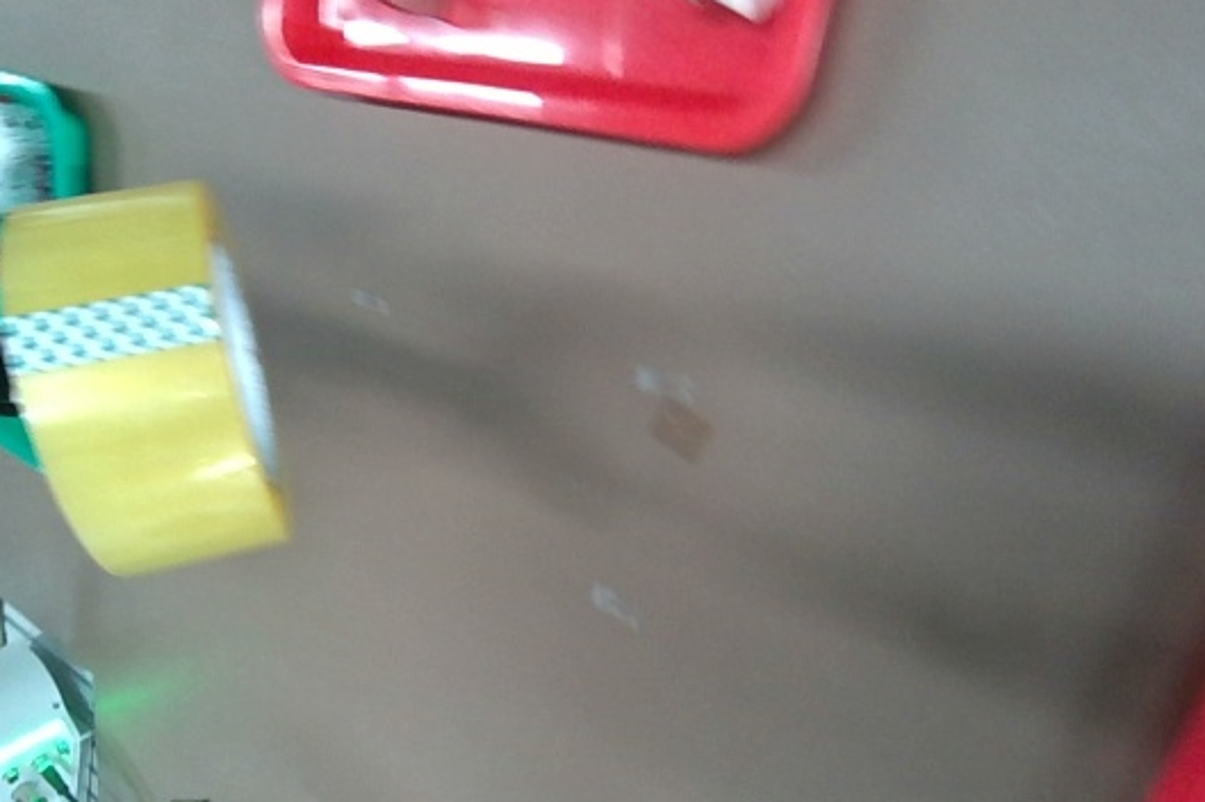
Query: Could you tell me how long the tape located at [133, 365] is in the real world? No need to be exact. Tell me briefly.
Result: About 0.10 meters, I think.
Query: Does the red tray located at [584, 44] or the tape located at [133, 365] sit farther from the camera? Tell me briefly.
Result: Probably the red tray.
